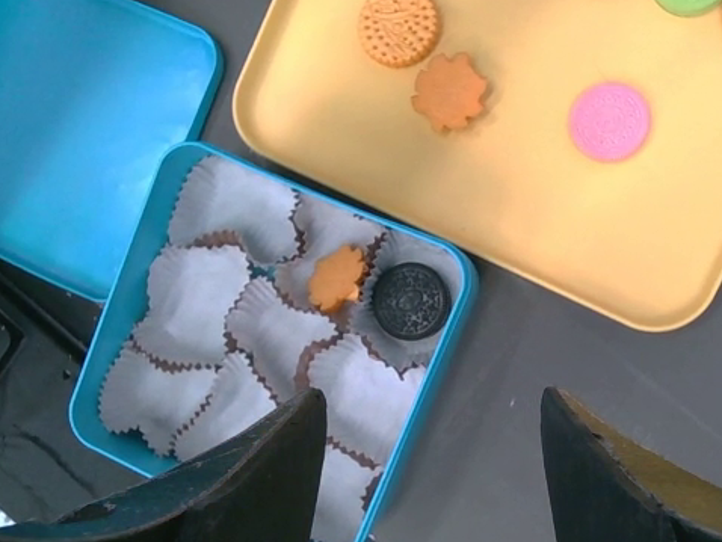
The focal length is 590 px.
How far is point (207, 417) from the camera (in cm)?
34.6
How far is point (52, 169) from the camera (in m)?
0.384
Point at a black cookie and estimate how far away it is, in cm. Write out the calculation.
Pixel: (413, 301)
Edges: (410, 263), (410, 340)
Apparent size = 340 - 263 = 77 px
True size ≈ 4.4 cm
Depth = focal length · true size / apparent size = 590 · 4.4 / 77 = 33.7 cm
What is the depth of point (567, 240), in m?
0.337
